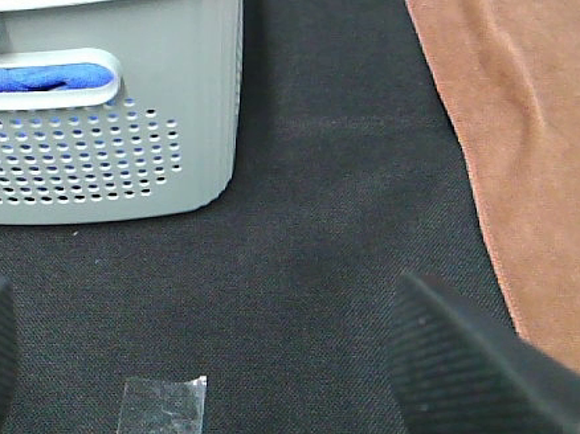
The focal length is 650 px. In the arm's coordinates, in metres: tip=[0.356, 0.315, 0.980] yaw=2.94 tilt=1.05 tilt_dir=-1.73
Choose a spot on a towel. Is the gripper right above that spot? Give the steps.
Towel: at (529, 87)
Where the gripper would land: below the image
Offset right in the image ≈ 0.228 m
Offset up in the image ≈ 0.291 m
Image right, in the arm's axes = (cos(yaw), sin(yaw)) = (cos(2.94), sin(2.94)) = (-0.980, 0.200)
Image up, in the arm's axes = (-sin(yaw), cos(yaw)) = (-0.200, -0.980)
Move = offset right × image right + offset up × image up = 0.228 × (-0.980, 0.200) + 0.291 × (-0.200, -0.980) = (-0.282, -0.240) m
Target = tip + move = (0.356, 0.315) + (-0.282, -0.240) = (0.074, 0.075) m
Length of the move = √((-0.282)² + (-0.240)²) = 0.370 m
Lined up (within 0.02 m)? 0.370 ≥ 0.02, so no
